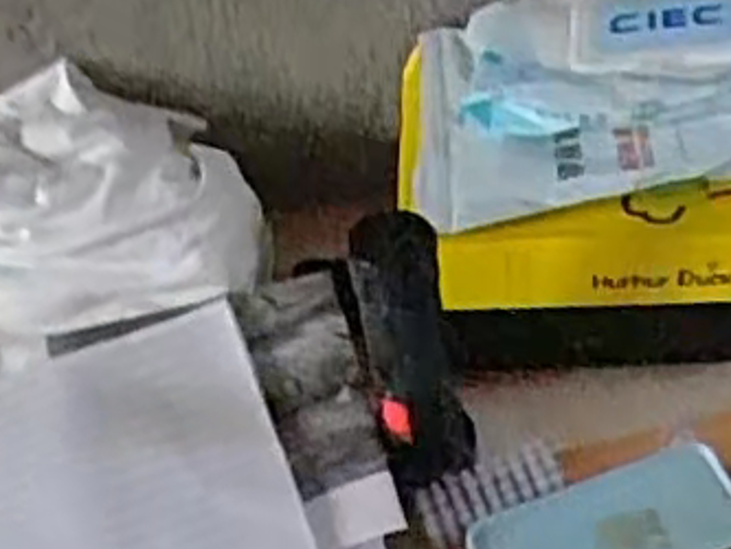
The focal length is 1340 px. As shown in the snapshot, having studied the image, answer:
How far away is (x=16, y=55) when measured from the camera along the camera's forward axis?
79.8 cm

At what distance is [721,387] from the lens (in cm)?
69.0

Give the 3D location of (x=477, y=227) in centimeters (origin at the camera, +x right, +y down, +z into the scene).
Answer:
(5.5, -2.3, 66.3)

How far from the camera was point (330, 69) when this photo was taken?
78.7cm

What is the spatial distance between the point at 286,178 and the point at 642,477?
0.320 metres

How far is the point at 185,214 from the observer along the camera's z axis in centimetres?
73.8

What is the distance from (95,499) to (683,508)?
27.2 cm

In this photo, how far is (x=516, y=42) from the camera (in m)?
0.702

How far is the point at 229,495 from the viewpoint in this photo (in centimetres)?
62.7

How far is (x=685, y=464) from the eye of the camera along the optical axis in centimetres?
62.0

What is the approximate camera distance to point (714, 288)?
2.154ft

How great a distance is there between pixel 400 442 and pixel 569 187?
0.151 m

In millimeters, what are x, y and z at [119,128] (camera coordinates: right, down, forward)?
(-131, -78, 785)

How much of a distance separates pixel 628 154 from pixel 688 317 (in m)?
0.089

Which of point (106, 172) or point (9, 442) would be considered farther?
point (106, 172)

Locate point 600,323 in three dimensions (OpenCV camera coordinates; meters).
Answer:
(0.120, 0.025, 0.680)

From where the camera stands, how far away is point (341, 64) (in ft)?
2.579

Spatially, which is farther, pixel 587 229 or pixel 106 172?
pixel 106 172

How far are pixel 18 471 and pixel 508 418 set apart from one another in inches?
9.28

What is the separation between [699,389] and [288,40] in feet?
0.976
